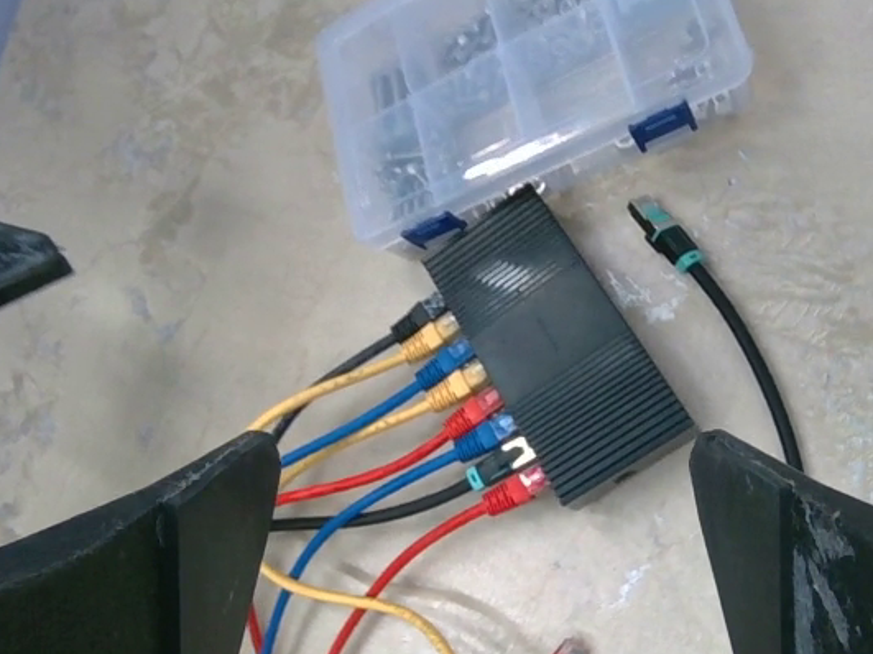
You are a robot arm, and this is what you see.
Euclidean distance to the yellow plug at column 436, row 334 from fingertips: 21 cm
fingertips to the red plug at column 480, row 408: 19 cm
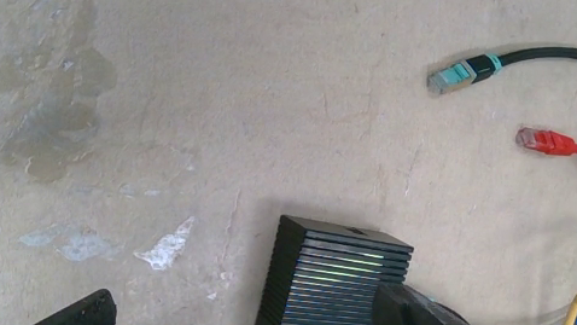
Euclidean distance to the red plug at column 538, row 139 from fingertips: 25 cm
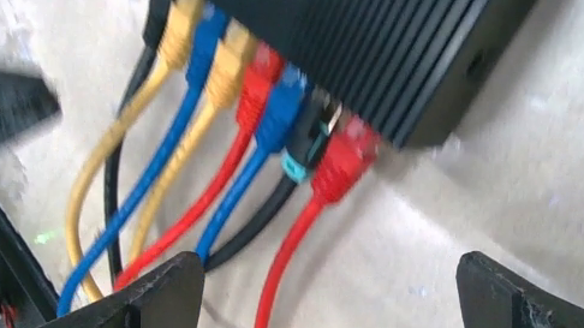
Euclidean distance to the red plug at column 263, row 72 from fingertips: 8 cm
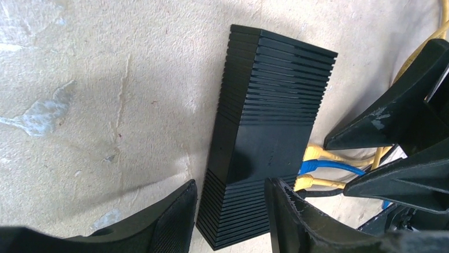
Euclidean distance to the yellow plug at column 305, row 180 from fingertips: 9 cm
